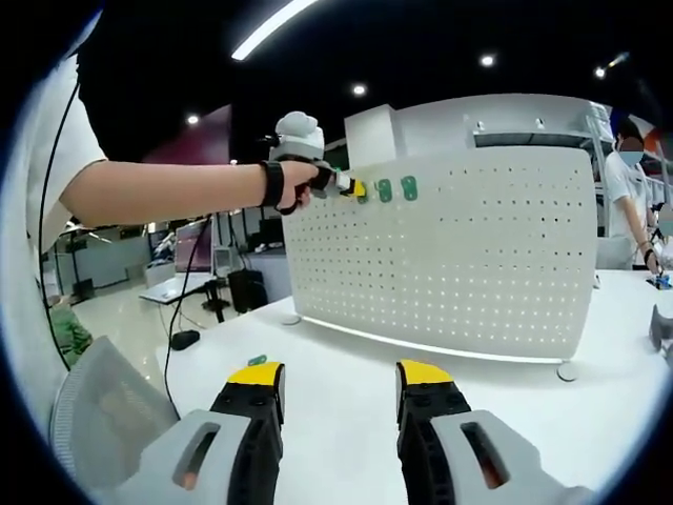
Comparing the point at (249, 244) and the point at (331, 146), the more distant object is the point at (331, 146).
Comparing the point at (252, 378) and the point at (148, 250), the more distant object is the point at (148, 250).
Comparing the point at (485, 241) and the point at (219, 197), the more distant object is the point at (485, 241).
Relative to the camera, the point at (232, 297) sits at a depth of 2.71 m.
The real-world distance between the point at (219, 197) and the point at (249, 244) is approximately 2.97 m.
